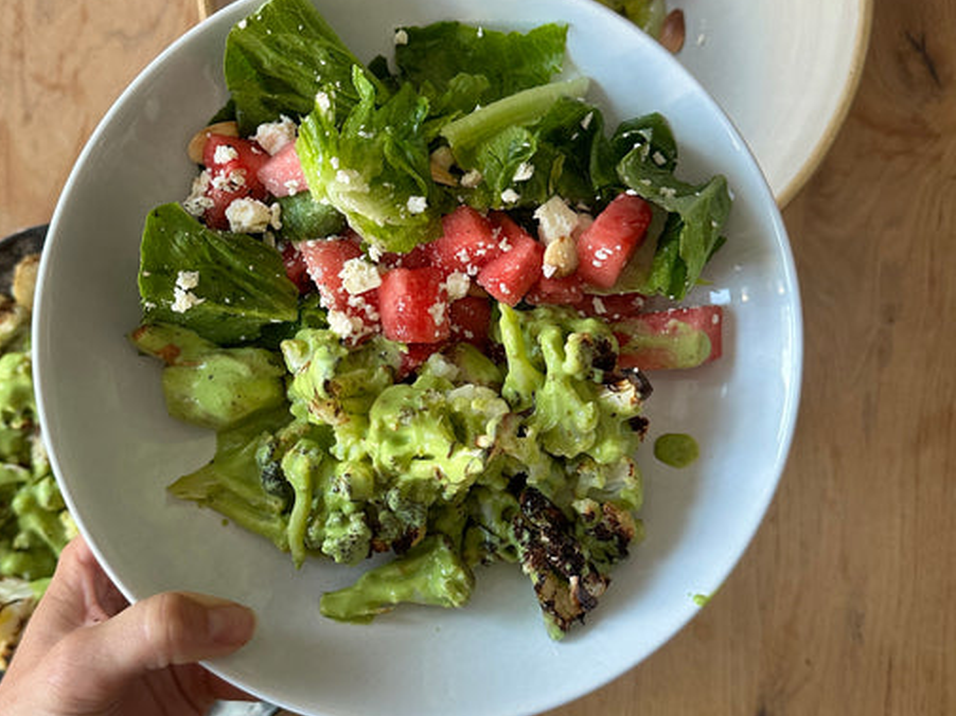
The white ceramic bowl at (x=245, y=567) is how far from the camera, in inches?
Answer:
26.0
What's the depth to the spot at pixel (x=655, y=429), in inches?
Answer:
26.2
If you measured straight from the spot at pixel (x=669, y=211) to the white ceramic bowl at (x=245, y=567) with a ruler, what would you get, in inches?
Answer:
7.9
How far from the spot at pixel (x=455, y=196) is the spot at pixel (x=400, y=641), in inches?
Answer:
6.4
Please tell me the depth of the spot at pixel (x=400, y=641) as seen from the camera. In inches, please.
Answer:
25.8
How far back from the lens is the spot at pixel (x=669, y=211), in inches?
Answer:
25.2
